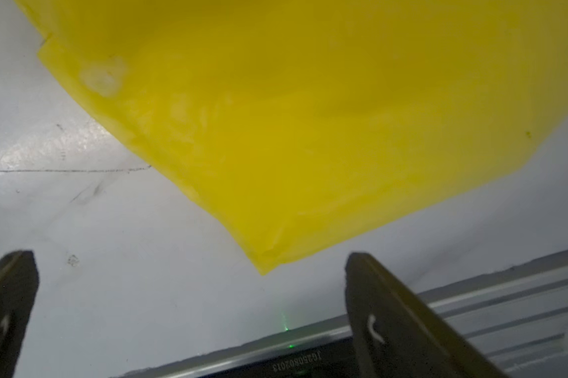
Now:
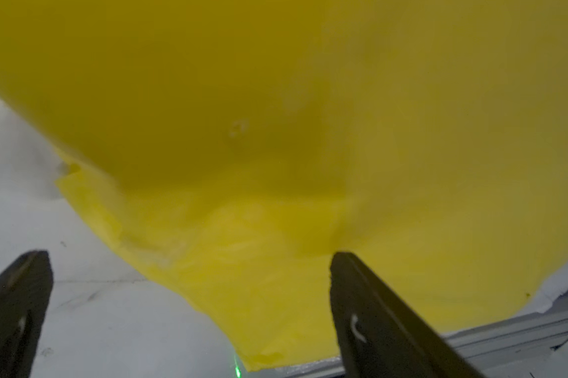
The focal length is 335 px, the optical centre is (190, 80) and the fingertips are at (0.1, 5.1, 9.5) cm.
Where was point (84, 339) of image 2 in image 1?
[101, 242]
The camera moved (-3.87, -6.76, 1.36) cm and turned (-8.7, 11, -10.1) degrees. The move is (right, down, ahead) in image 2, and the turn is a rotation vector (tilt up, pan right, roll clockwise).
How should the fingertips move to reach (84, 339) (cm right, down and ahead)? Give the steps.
Match in image 1: (101, 242)
Lens distortion: small
Corrected for the turn = (101, 242) rotated by (8.7, -11, 10.1) degrees = (11, 169)
Disparity in y = 169 - 339 = -170 px
Pixels from centre = 169 - 80 = 89 px
Depth = (focal length · move down - pixels from centre · move ahead) / disparity = (335 · (-6.76) - 89 · 1.36) / (-170) = (-2264.6 - 121.04) / (-170) = -2385.64 / (-170) = 14.0 cm
Right of the camera ≈ -4.4 cm
Down from the camera ≈ 10.1 cm
From the fingertips = (right, down, depth) - fingertips = (-4.4, 10.1, 14.0) - (0.1, 5.1, 9.5) = (-4.5, 5.0, 4.5) cm
Would the fingertips close on that exact spot? no
